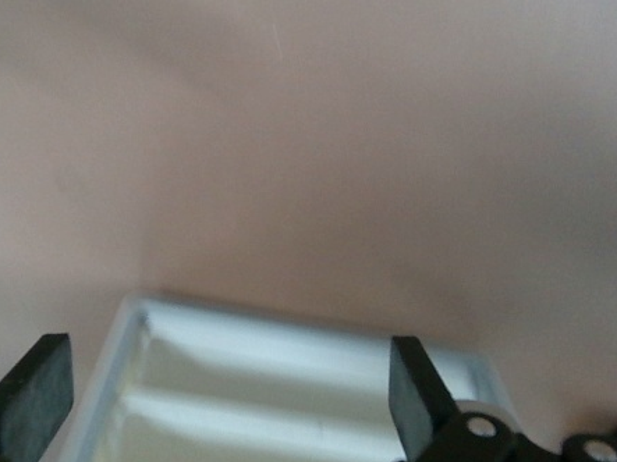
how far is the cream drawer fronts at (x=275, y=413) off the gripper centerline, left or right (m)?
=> right: 0.017
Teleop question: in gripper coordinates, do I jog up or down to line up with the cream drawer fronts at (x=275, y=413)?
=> down
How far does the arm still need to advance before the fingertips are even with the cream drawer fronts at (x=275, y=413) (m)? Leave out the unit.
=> 0.179
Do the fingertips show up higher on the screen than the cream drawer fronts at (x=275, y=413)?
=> yes
